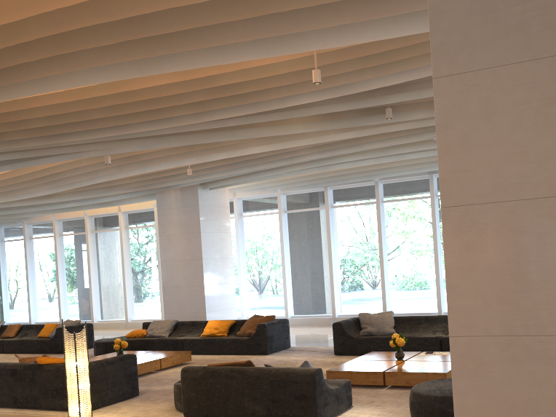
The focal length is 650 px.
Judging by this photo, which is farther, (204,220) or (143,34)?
(204,220)

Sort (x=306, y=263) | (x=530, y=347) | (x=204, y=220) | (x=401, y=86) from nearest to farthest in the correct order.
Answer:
(x=530, y=347) < (x=401, y=86) < (x=204, y=220) < (x=306, y=263)

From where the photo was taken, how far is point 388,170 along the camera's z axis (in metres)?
14.8

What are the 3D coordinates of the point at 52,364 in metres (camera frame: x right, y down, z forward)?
(-2.80, 1.94, 8.15)

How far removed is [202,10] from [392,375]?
15.5ft

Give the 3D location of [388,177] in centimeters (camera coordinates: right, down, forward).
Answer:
(266, -76, 1553)

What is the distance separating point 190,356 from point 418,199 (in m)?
6.97

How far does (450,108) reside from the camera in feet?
10.1

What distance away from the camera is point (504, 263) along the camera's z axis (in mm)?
2911

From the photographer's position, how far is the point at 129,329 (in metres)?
19.3

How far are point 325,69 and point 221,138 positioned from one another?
2883mm

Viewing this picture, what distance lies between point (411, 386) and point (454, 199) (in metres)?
5.11

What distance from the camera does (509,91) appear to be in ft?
9.66

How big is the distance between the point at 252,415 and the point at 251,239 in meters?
11.2

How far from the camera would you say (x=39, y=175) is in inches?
545

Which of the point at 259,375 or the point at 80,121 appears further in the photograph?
the point at 80,121

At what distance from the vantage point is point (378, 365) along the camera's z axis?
826cm

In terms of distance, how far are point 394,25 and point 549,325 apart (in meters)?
3.45

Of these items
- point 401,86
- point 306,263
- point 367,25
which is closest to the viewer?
point 367,25

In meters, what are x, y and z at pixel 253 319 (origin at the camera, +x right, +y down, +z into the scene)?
(-0.47, 2.13, 12.40)

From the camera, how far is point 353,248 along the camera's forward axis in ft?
53.0

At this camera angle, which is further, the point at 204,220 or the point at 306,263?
the point at 306,263

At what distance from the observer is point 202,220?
15.3 meters
